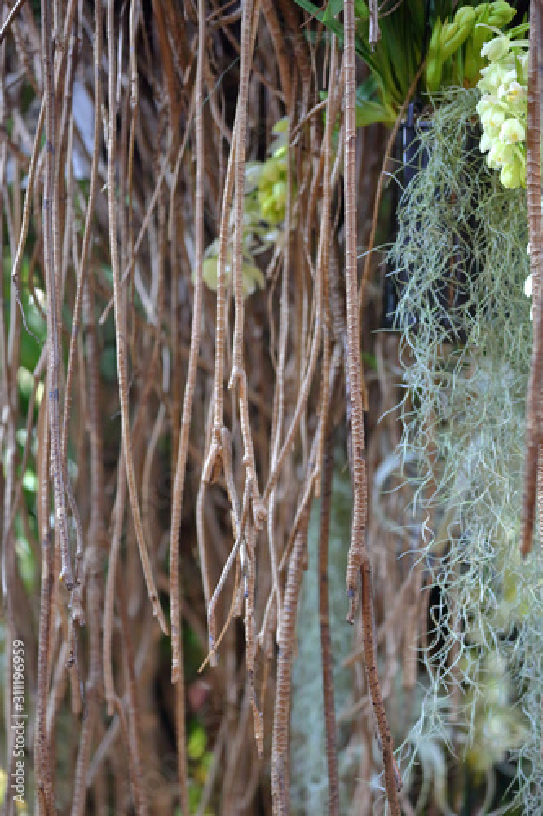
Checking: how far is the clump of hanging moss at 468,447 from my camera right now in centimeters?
113.3 centimeters

